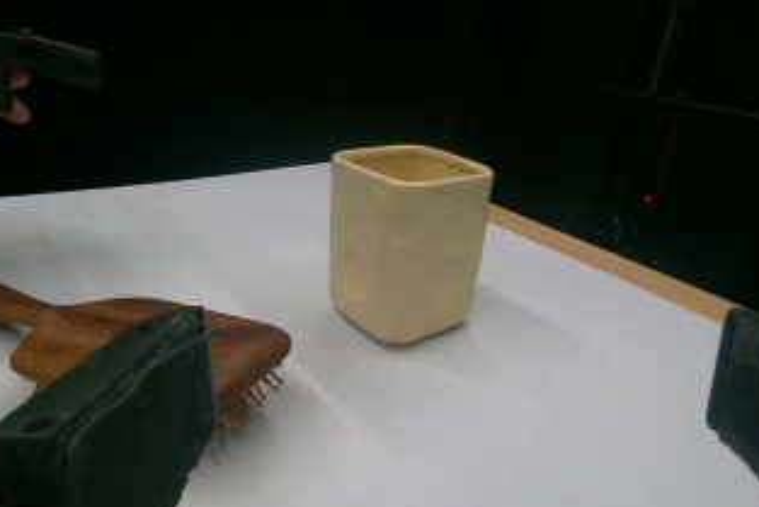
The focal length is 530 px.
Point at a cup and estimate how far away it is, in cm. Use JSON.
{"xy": [408, 188], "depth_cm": 28.6}
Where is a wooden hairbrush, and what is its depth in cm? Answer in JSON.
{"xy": [73, 328], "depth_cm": 25.6}
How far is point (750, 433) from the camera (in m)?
0.082
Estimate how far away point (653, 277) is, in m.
0.521
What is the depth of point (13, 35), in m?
0.339
